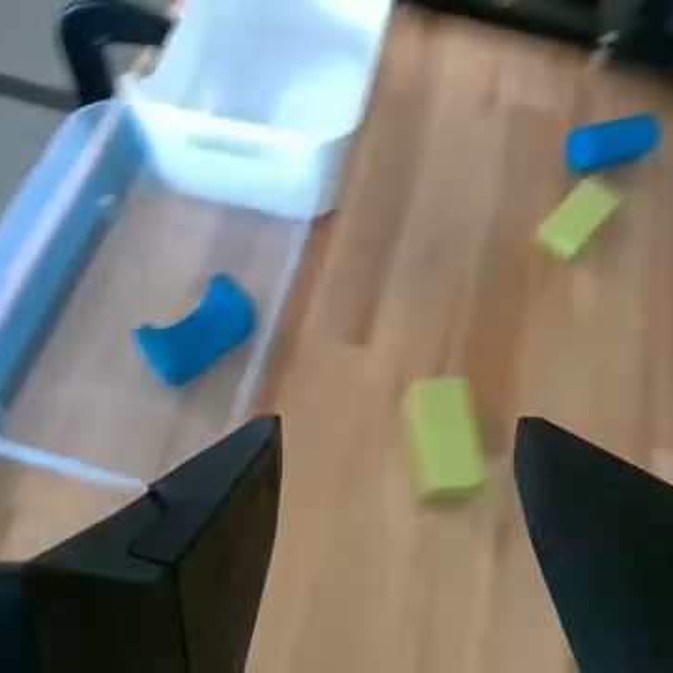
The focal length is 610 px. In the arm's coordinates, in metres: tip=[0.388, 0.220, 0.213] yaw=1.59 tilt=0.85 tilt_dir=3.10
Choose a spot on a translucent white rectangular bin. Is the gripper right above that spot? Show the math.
Translucent white rectangular bin: at (27, 382)
Going straight down, the gripper lands at: (349, 589)
Offset right in the picture: about -0.177 m
Offset up in the picture: about 0.103 m
Picture right, in the arm's axes = (cos(yaw), sin(yaw)) = (cos(1.59), sin(1.59)) = (-0.019, 1.000)
Picture up, in the arm's axes = (-sin(yaw), cos(yaw)) = (-1.000, -0.019)
Move = offset right * picture right + offset up * picture up = -0.177 * (-0.019, 1.000) + 0.103 * (-1.000, -0.019) = (-0.100, -0.179) m
Goal = tip + move = (0.388, 0.220) + (-0.100, -0.179) = (0.288, 0.041) m
Length of the move = sqrt((-0.100)^2 + (-0.179)^2) = 0.205 m
Lined up (within 0.02 m)? 0.205 >= 0.02, so no
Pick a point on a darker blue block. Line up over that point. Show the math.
Darker blue block: at (182, 346)
Going straight down, the gripper lands at: (349, 589)
Offset right in the picture: about -0.092 m
Offset up in the picture: about 0.119 m
Picture right, in the arm's axes = (cos(yaw), sin(yaw)) = (cos(1.59), sin(1.59)) = (-0.019, 1.000)
Picture up, in the arm's axes = (-sin(yaw), cos(yaw)) = (-1.000, -0.019)
Move = offset right * picture right + offset up * picture up = -0.092 * (-0.019, 1.000) + 0.119 * (-1.000, -0.019) = (-0.117, -0.094) m
Goal = tip + move = (0.388, 0.220) + (-0.117, -0.094) = (0.271, 0.126) m
Length of the move = sqrt((-0.117)^2 + (-0.094)^2) = 0.150 m
Lined up to begin with (within 0.02 m)? 0.150 >= 0.02, so no
